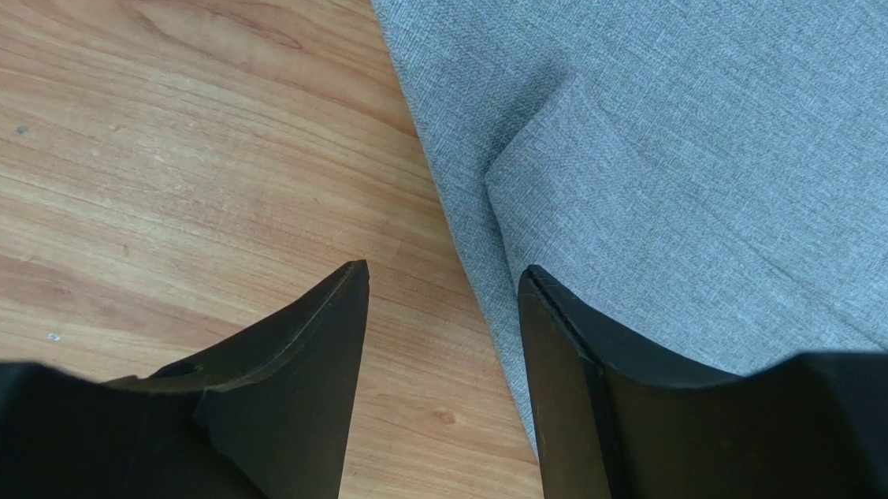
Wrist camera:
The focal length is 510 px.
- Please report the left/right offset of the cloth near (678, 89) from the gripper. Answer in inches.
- 3.2 inches right
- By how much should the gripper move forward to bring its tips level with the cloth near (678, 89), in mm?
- 61 millimetres
